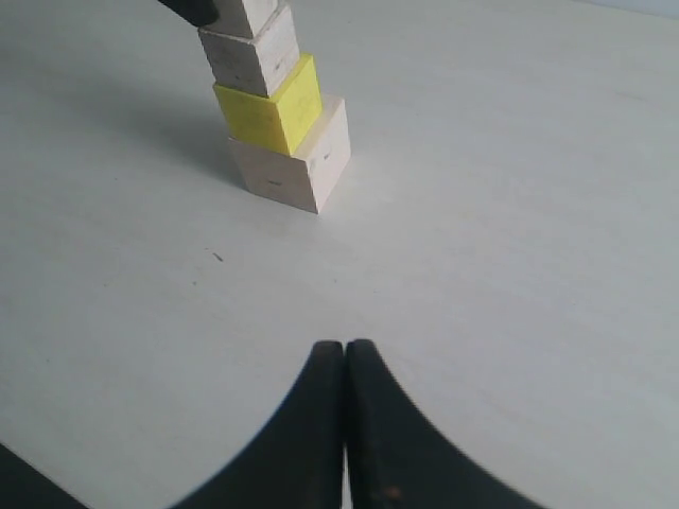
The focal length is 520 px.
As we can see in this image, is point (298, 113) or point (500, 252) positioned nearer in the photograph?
point (298, 113)

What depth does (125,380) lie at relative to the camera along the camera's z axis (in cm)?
44.4

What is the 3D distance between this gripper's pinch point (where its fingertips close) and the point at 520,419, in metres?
0.317

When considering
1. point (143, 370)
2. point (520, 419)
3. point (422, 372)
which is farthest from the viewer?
point (143, 370)

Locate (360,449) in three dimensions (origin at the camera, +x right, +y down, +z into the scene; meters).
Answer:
(0.004, 0.034, 0.084)

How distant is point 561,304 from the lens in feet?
1.416

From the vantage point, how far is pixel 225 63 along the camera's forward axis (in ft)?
1.272

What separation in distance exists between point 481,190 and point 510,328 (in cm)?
14.1

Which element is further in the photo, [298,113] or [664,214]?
[664,214]

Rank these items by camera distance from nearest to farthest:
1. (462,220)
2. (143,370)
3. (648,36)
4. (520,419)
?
(520,419) → (143,370) → (462,220) → (648,36)

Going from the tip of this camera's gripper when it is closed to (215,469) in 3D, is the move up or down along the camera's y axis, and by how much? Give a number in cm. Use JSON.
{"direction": "down", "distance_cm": 14.3}

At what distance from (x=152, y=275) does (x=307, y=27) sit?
0.379 meters

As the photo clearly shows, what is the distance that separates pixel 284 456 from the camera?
0.240 ft

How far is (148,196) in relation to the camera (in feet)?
1.812

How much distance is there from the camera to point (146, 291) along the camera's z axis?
1.603 ft

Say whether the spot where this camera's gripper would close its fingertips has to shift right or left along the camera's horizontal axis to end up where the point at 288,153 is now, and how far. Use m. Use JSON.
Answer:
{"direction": "left", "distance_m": 0.044}

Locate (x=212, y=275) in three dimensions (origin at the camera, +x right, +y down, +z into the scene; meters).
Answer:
(-0.117, 0.038, 0.489)

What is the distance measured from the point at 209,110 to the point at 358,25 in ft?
0.716

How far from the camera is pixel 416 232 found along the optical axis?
487mm

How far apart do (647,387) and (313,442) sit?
1.307 ft

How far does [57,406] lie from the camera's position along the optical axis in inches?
17.27

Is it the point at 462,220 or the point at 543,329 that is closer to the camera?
the point at 543,329

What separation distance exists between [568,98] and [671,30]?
16.1 cm

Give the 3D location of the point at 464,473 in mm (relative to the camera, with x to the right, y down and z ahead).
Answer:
(16, 31, 68)

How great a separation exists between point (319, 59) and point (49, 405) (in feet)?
1.514

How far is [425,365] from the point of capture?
0.419m

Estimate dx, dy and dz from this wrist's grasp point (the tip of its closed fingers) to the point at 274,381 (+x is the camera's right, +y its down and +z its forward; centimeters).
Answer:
(-5.3, 8.6, 30.7)
